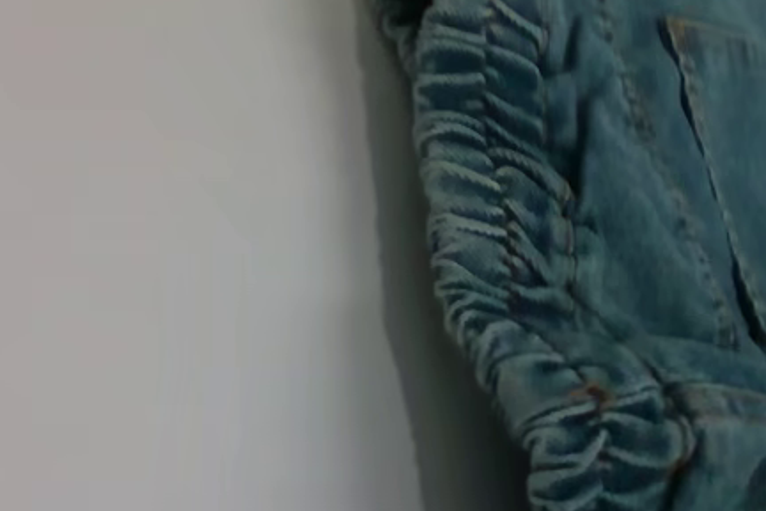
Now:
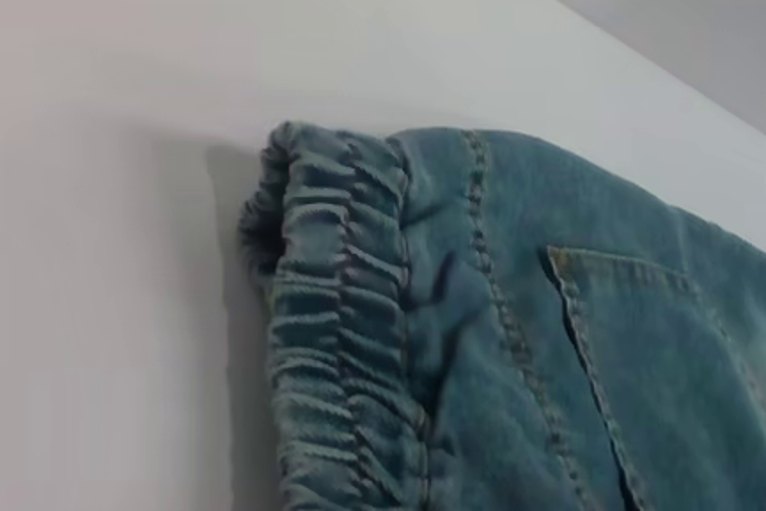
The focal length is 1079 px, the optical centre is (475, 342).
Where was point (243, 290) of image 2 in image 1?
[375, 45]
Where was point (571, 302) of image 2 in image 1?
[689, 79]
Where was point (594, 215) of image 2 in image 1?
out of view
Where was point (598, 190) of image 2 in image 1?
out of view
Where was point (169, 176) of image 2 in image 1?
out of view
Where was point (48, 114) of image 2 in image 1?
out of view
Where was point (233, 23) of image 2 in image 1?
out of view
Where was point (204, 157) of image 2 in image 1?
out of view
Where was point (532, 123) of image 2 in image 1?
out of view
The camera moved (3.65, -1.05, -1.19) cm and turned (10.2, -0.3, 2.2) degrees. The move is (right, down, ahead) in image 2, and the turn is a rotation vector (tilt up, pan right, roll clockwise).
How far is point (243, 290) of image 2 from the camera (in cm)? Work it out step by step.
Same point in image 1: (375, 45)
Lens distortion: small
With the camera's turn undone = (375, 45) rotated by (-10.2, 0.3, -2.2) degrees = (376, 248)
Shift in x = 376 - 243 = 133 px
Pixels from centre = 376 - 475 = -99 px
Depth = (focal length * move right - pixels from centre * move ahead) / shift = (1079 * 3.65 - (-99) * (-1.19)) / 133 = (3938.35 - 117.81) / 133 = 3820.54 / 133 = 28.7 cm
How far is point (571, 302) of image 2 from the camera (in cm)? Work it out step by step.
Same point in image 1: (689, 79)
Lens distortion: small
With the camera's turn undone = (689, 79) rotated by (-10.2, 0.3, -2.2) degrees = (683, 268)
Shift in x = 683 - 571 = 112 px
Pixels from centre = 683 - 475 = 208 px
Depth = (focal length * move right - pixels from centre * move ahead) / shift = (1079 * 3.65 - 208 * (-1.19)) / 112 = (3938.35 - (-247.52)) / 112 = 4185.87 / 112 = 37.4 cm
